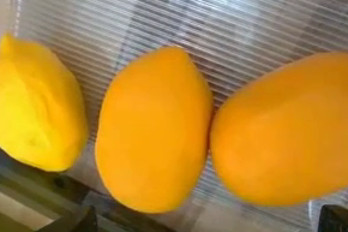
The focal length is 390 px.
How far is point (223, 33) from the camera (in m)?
0.188
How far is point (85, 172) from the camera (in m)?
0.239
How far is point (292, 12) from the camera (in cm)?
17.8
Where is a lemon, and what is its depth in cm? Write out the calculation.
Position in the image: (31, 103)
Opposite edges: (4, 151), (62, 62)
Apparent size = √((62 − 4)² + (151 − 62)²) = 106 px
Actual size ≈ 5.3 cm
Distance = focal length × actual size / apparent size = 390 × 5.3 / 106 = 19.5 cm
